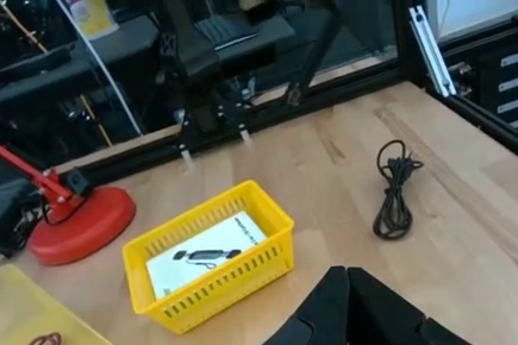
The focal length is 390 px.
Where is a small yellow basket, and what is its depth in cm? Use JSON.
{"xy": [212, 293], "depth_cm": 34.0}
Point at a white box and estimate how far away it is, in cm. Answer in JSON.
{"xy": [182, 263], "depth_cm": 37.7}
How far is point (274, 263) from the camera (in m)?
0.361
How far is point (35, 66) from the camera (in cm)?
94.3
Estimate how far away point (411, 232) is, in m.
0.380
